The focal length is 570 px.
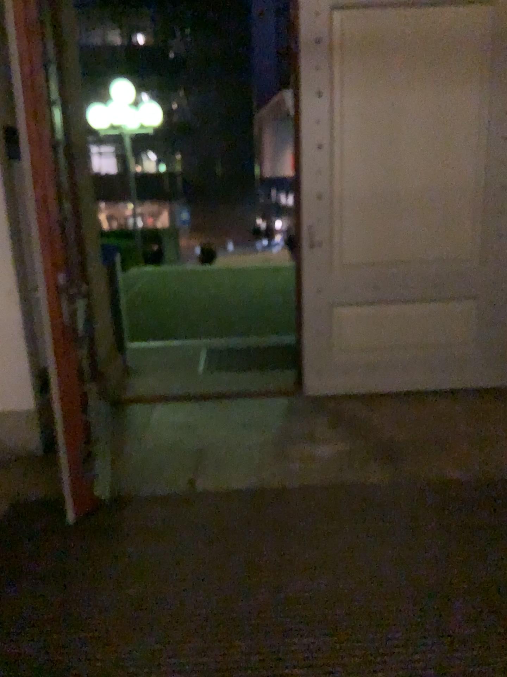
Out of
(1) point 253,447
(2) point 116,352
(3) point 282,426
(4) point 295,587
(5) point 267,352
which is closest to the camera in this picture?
(4) point 295,587

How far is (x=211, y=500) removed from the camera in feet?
9.18

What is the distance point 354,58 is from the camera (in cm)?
353

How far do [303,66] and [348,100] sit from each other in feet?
1.14

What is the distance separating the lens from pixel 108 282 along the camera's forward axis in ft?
14.1

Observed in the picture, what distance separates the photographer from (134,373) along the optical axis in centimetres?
464

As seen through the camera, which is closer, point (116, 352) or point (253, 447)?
point (253, 447)

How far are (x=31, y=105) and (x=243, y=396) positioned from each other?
243cm

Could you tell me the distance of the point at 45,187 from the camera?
91.2 inches

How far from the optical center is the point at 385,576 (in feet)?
7.32

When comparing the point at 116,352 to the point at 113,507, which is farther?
the point at 116,352

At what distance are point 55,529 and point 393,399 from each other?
2.34 m

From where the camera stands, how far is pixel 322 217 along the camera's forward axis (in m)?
3.75

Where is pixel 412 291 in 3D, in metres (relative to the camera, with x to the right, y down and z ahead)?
(1.08, -0.27, 3.89)

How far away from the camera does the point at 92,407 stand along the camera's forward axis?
379cm

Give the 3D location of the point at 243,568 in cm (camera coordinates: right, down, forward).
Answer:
(-4, 95, 230)

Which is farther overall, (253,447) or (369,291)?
(369,291)

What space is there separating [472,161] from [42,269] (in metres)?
2.77

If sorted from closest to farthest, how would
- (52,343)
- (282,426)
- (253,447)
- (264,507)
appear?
(52,343) → (264,507) → (253,447) → (282,426)

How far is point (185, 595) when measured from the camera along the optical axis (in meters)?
2.17

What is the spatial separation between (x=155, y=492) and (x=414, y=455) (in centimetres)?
141

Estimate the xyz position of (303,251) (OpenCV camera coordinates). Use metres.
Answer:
(0.34, -0.53, 3.83)

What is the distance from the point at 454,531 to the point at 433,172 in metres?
2.27
